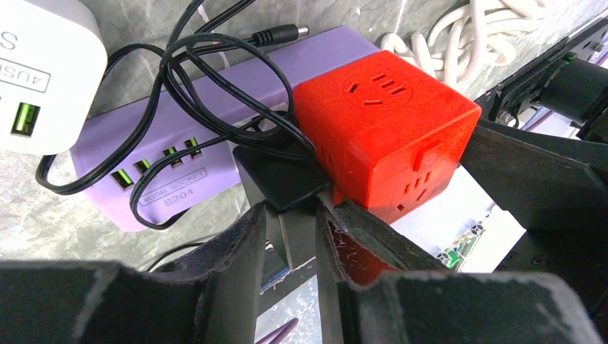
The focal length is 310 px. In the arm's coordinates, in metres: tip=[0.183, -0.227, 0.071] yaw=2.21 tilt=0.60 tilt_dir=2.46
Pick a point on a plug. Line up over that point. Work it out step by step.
Plug: at (276, 175)
Where the gripper would land: (290, 210)
Error right in the picture ≈ -0.003 m
Error up in the picture ≈ 0.019 m
Picture right, in the arm's axes = (cos(yaw), sin(yaw)) = (cos(2.21), sin(2.21)) = (-0.597, 0.803)
Picture up, in the arm's axes = (-sin(yaw), cos(yaw)) = (-0.803, -0.597)
Move = error right · picture right + error up · picture up = -0.003 · (-0.597, 0.803) + 0.019 · (-0.803, -0.597) = (-0.013, -0.014) m
New position = tip + move = (0.183, -0.227) + (-0.013, -0.014) = (0.170, -0.241) m
Distance to move = √((-0.013)² + (-0.014)²) = 0.019 m
Lined up to begin with (within 0.02 m)? 0.019 < 0.02, so yes
